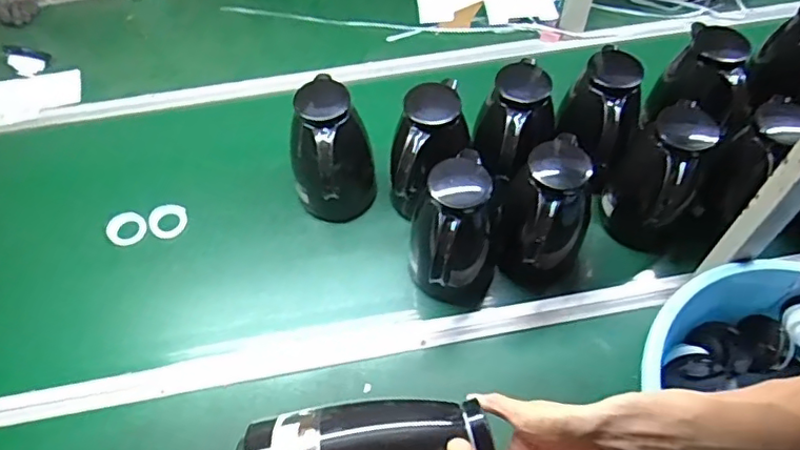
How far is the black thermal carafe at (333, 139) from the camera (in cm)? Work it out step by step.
Edges: (318, 74), (347, 221)
Real size ≈ 22.7 cm
Size in the image = √((347 − 318)² + (221 − 74)²) = 150 px
Focal length ≈ 610 px
Distance from the camera = focal length × real size / size in the image = 610 × 22.7 / 150 = 92.3 cm
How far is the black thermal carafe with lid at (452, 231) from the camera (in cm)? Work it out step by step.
Edges: (458, 155), (458, 305)
Real size ≈ 20.9 cm
Size in the image = 305 − 155 = 150 px
Distance from the camera = focal length × real size / size in the image = 610 × 20.9 / 150 = 85.0 cm
